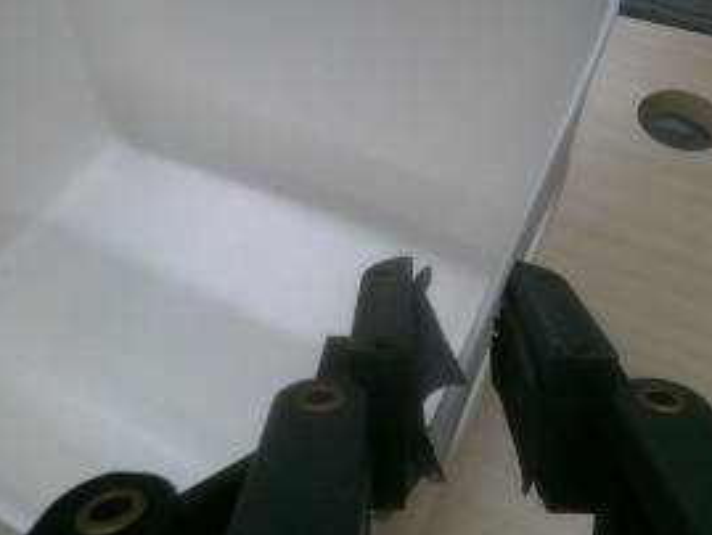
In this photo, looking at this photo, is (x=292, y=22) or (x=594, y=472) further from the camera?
(x=292, y=22)

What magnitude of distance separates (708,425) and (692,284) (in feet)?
0.74

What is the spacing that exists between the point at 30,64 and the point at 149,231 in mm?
89

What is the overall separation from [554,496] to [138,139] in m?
0.29

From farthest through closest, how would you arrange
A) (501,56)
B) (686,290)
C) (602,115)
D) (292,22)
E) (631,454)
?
(602,115), (686,290), (292,22), (501,56), (631,454)

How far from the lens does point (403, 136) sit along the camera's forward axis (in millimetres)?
243

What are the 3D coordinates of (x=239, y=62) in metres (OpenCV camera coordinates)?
(-0.051, -0.091, 0.260)

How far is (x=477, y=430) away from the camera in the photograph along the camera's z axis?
0.23 meters

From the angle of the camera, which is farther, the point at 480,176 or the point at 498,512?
the point at 480,176

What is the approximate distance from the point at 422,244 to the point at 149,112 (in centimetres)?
15.6

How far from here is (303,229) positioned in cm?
28.2

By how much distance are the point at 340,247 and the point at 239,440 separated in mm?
97

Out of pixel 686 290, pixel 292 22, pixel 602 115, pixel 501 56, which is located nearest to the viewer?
pixel 501 56

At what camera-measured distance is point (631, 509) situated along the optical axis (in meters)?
0.06

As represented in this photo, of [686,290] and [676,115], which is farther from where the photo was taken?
[676,115]

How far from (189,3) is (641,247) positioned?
9.21 inches

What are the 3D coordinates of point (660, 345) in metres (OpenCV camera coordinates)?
(0.134, 0.034, 0.241)

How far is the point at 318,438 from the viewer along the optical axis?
0.207 feet

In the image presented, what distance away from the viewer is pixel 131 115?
0.31 metres

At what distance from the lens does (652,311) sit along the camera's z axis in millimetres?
250

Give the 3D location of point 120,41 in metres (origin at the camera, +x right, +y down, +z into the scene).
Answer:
(-0.112, -0.108, 0.285)

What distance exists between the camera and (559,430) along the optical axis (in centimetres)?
7.2

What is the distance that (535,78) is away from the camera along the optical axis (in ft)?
0.64
